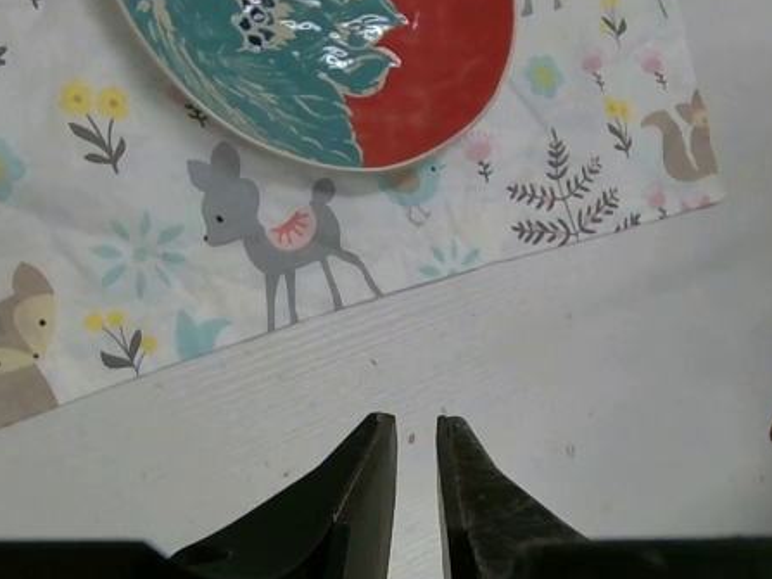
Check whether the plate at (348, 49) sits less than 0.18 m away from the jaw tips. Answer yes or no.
no
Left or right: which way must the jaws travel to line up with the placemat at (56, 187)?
left
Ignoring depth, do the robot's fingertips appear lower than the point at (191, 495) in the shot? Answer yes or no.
no
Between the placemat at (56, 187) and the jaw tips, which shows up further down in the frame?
the jaw tips
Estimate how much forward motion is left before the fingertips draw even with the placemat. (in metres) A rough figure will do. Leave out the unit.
0.16
